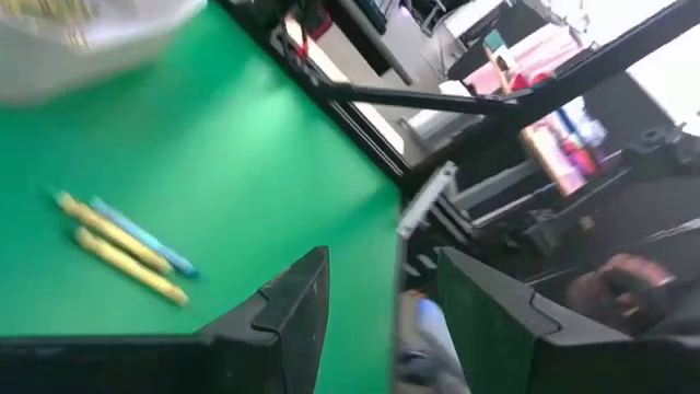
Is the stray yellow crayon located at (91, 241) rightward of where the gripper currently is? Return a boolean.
False
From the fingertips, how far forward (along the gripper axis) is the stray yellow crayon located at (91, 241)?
109 mm
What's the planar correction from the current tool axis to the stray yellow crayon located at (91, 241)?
Left: 181 mm; down: 48 mm
